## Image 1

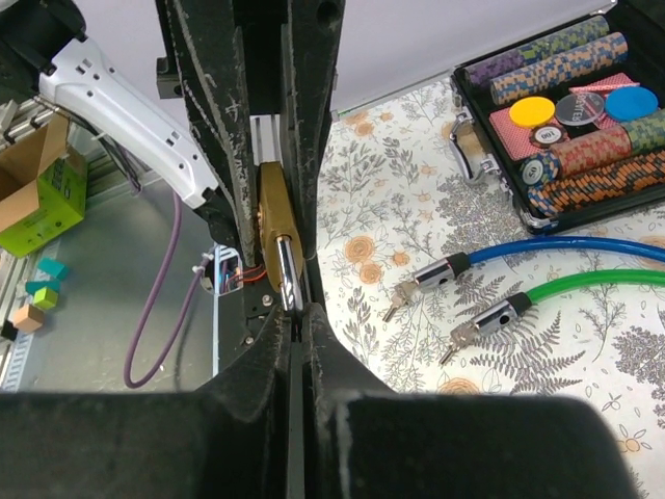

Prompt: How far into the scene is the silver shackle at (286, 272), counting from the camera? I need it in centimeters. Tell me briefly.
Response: Roughly 13.7 cm from the viewpoint.

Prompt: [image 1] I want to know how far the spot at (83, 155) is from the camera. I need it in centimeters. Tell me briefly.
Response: The camera is 95.7 cm from the spot at (83, 155).

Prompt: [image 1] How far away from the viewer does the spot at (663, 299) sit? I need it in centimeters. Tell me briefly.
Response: Depth: 42.6 cm.

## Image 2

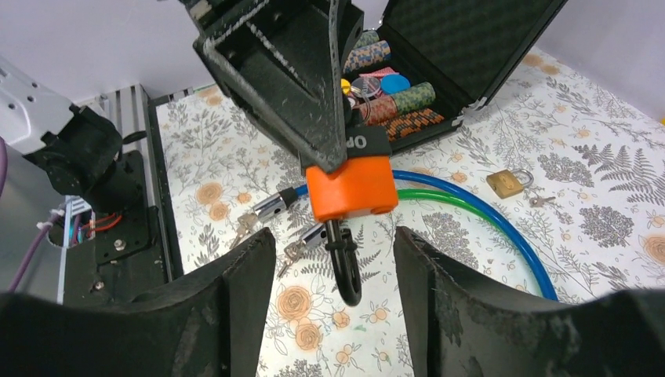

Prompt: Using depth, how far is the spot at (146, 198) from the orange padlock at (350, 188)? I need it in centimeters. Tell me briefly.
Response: They're about 44.1 cm apart.

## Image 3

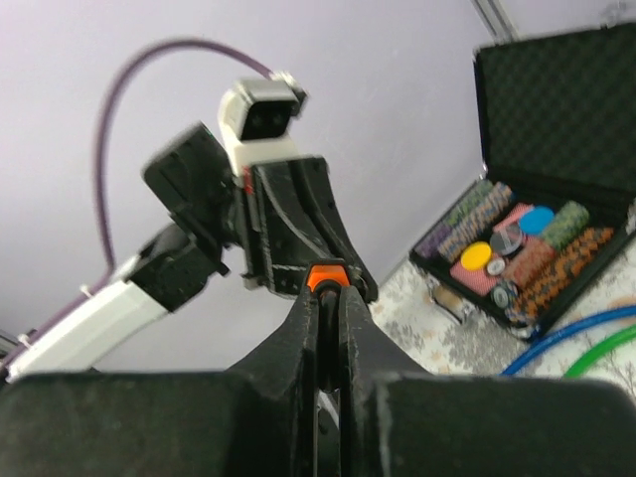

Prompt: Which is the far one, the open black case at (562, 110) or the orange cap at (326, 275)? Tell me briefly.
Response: Probably the open black case.

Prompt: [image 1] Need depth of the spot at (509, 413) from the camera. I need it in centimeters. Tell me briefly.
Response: 3.4 cm or so.

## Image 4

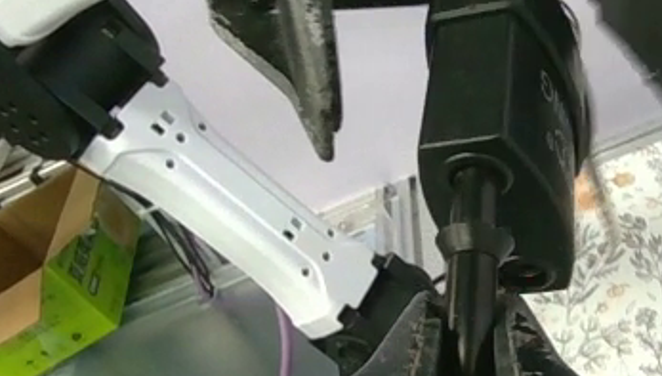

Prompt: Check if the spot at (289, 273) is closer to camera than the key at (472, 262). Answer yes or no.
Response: No.

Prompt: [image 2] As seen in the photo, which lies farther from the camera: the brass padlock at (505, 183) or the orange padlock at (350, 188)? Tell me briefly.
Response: The brass padlock lies farther out.

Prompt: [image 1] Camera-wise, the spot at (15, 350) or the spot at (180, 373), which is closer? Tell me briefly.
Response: Closer: the spot at (180, 373)

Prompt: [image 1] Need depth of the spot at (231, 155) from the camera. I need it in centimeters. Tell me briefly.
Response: Close to 15.0 cm.

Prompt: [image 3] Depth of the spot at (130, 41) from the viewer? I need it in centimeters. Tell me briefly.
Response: Estimated at 65.8 cm.

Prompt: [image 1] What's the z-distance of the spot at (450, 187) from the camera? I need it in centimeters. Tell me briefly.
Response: 57.7 cm from the camera.

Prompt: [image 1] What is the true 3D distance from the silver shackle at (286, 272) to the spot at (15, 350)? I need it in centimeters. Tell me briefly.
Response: Roughly 75.0 cm.

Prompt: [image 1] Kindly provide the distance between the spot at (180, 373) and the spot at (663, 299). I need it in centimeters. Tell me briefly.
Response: I'd say 51.9 cm.

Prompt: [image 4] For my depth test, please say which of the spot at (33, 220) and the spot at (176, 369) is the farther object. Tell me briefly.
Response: The spot at (33, 220) is the more distant one.

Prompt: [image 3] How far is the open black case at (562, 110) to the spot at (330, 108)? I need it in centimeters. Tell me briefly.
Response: Straight line: 37.9 cm.

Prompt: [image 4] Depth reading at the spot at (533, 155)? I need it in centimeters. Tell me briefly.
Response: Around 14.4 cm.

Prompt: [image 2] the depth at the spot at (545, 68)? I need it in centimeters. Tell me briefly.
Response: It's 60.0 cm away.

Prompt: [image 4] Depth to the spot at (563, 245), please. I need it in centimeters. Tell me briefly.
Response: Maybe 15.0 cm.

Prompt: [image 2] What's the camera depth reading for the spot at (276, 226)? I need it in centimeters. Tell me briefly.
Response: I'd estimate 45.2 cm.

